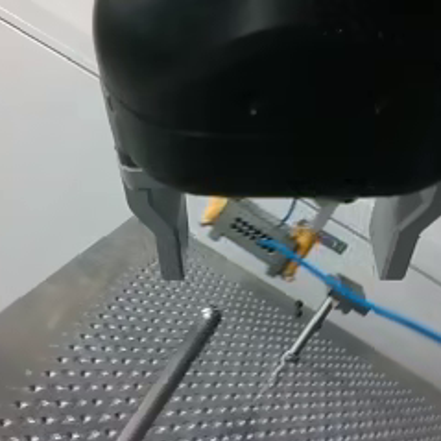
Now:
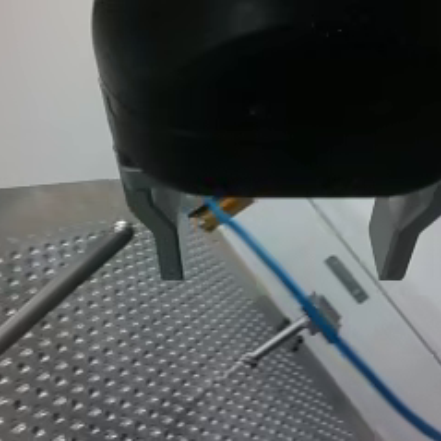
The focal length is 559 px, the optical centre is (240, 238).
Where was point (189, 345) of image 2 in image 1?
[238, 370]
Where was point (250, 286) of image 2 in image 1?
[254, 286]
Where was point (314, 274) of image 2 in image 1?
hidden
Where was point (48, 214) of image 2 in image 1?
[63, 307]
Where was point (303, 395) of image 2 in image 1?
[345, 366]
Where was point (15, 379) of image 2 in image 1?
out of view
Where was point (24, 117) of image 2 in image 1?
out of view
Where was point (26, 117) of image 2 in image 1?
out of view
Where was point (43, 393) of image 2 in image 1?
out of view
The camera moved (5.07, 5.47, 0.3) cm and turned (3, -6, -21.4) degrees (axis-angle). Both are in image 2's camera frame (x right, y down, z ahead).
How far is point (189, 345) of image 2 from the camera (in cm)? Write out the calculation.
Match in image 1: (238, 370)
Lens distortion: small
With the camera's turn undone = (238, 370) rotated by (-3, 6, 21.4) degrees = (241, 402)
Disparity in y = 402 - 345 = 57 px
Pixels from centre = 402 - 238 = 164 px
Depth = (focal length * move down - pixels from centre * move ahead) / disparity = (559 * 5.47 - 164 * 0.3) / 57 = (3057.73 - 49.2) / 57 = 3008.53 / 57 = 52.8 cm
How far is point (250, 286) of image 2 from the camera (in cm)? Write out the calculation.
Match in image 1: (254, 286)
Lens distortion: small
With the camera's turn undone = (254, 286) rotated by (-3, 6, 21.4) degrees = (288, 328)
Disparity in y = 328 - 286 = 42 px
Pixels from centre = 328 - 238 = 90 px
Depth = (focal length * move down - pixels from centre * move ahead) / disparity = (559 * 5.47 - 90 * 0.3) / 42 = (3057.73 - 27) / 42 = 3030.73 / 42 = 72.2 cm
